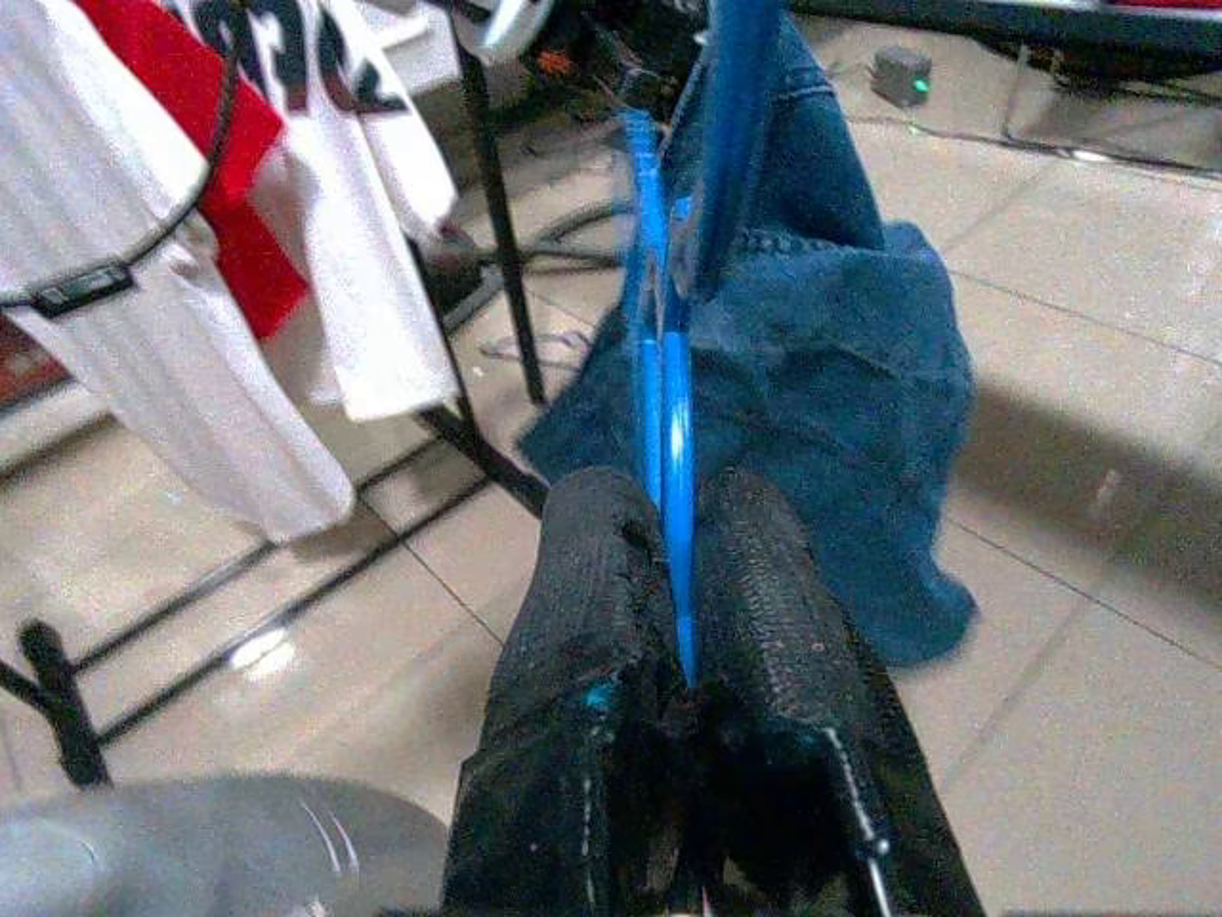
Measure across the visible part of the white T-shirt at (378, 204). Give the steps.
Physical size ≈ 19.3 cm
Edges: (264, 214), (454, 198)
Size in pixels = √((454 − 264)² + (214 − 198)²) = 191 px
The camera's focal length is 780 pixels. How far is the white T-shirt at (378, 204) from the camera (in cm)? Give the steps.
Depth = focal length × physical size / size in pixels = 780 × 19.3 / 191 = 78.8 cm
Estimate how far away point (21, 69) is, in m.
0.576
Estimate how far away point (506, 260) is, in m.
1.031
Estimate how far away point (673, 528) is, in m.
0.083
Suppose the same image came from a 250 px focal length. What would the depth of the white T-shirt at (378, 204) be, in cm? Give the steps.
Depth = focal length × physical size / size in pixels = 250 × 19.3 / 191 = 25.3 cm
